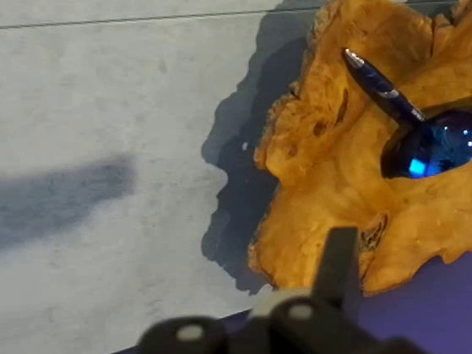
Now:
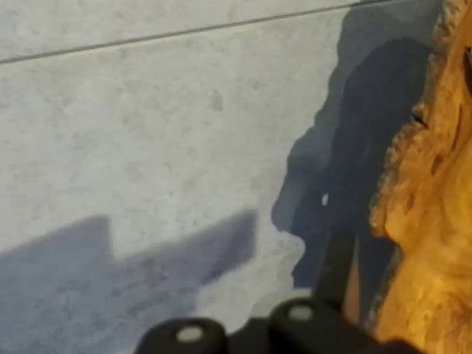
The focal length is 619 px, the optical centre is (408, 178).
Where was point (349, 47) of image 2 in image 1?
[265, 40]
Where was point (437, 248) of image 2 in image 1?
[332, 195]
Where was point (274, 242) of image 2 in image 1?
[203, 170]
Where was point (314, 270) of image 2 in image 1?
[234, 195]
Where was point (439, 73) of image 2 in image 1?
[309, 63]
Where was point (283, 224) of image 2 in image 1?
[210, 158]
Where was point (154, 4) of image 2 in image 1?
out of view
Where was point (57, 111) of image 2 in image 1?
[54, 60]
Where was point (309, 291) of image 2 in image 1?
[229, 211]
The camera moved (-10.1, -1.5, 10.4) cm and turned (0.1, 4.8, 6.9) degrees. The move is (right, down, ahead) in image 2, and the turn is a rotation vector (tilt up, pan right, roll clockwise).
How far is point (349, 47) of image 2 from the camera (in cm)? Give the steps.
Match in image 1: (265, 40)
Lens distortion: small
Corrected for the turn = (265, 40) rotated by (-0.1, -4.8, -6.9) degrees = (193, 60)
Parallax in x = 193 - 349 = -156 px
Pixels from centre = 193 - 408 = -215 px
Depth = (focal length × move right - pixels from centre × move ahead) / parallax = (619 × (-10.1) - (-215) × 10.4) / (-156) = (-6251.9 - (-2236)) / (-156) = -4015.9 / (-156) = 25.7 cm
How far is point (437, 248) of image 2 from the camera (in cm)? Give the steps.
Match in image 1: (332, 195)
Lens distortion: small
Corrected for the turn = (332, 195) rotated by (-0.1, -4.8, -6.9) degrees = (282, 209)
Parallax in x = 282 - 437 = -155 px
Pixels from centre = 282 - 408 = -126 px
Depth = (focal length × move right - pixels from centre × move ahead) / parallax = (619 × (-10.1) - (-126) × 10.4) / (-155) = (-6251.9 - (-1310.4)) / (-155) = -4941.5 / (-155) = 31.9 cm
